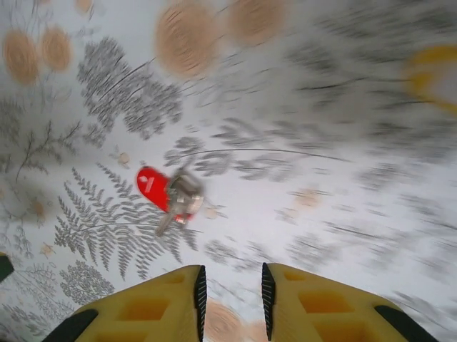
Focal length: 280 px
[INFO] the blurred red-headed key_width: 28 mm.
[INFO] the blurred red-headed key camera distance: 189 mm.
